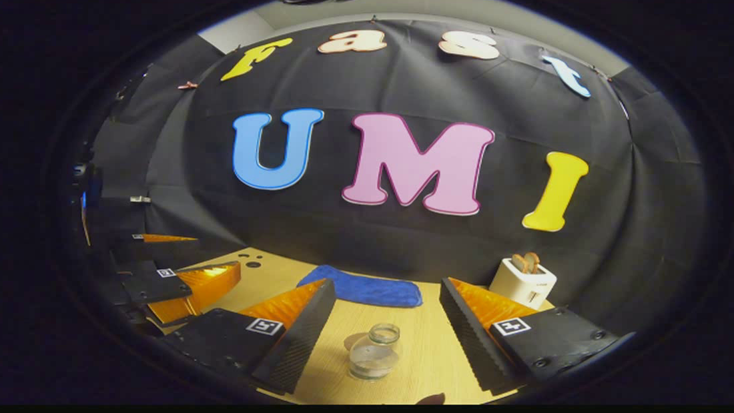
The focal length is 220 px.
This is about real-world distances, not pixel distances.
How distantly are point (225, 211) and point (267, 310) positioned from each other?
2.560ft

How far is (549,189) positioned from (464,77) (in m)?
0.481

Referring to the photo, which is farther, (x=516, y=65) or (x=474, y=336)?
(x=516, y=65)

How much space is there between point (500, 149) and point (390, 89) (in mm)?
376

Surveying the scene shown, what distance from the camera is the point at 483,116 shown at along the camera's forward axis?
0.488 m

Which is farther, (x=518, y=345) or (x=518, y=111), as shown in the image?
(x=518, y=111)

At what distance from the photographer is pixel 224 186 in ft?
2.164

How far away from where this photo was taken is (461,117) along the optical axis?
1.648 ft

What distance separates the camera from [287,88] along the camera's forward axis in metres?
0.555

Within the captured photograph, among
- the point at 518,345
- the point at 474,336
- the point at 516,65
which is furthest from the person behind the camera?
the point at 516,65

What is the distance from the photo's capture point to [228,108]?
57.0 cm

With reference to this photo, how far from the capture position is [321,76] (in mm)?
534

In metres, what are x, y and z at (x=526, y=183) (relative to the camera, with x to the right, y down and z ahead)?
(0.482, -0.082, 0.512)

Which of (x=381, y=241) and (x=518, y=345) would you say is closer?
(x=518, y=345)

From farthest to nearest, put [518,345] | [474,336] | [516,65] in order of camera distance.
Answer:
1. [516,65]
2. [474,336]
3. [518,345]

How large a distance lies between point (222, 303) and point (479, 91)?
98.7cm

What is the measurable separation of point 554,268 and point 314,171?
970 mm

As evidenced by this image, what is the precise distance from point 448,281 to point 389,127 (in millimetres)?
515

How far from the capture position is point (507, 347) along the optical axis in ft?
0.163

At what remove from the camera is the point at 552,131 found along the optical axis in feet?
1.444

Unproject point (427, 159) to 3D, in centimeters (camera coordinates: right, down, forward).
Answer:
(16.5, -14.7, 55.5)

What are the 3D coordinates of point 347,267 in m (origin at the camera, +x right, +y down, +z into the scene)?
(-0.071, 0.240, 0.706)

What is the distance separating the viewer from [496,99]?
463mm
